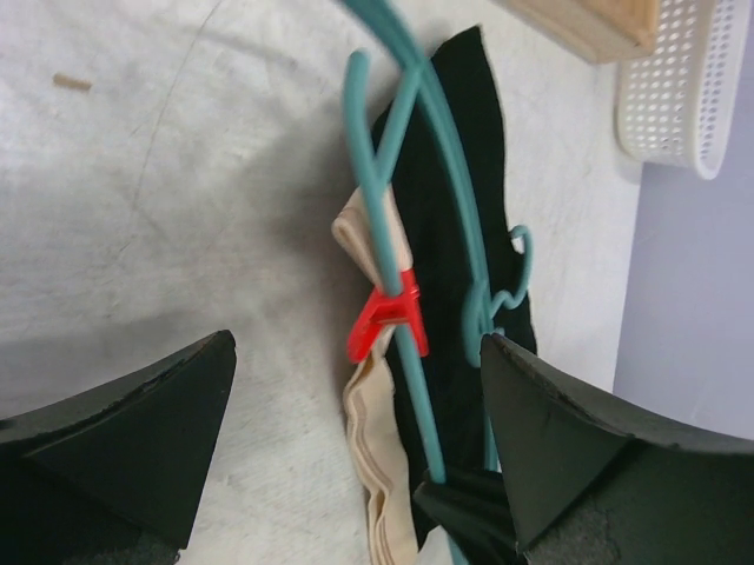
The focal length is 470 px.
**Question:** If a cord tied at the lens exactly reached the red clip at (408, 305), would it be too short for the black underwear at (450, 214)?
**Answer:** Yes.

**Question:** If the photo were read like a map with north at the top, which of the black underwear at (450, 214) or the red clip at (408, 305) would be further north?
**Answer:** The black underwear.

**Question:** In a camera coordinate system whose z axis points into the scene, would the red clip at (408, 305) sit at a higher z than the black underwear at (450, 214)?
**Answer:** No.

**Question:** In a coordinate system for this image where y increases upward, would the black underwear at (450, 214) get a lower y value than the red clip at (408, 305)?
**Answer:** No.

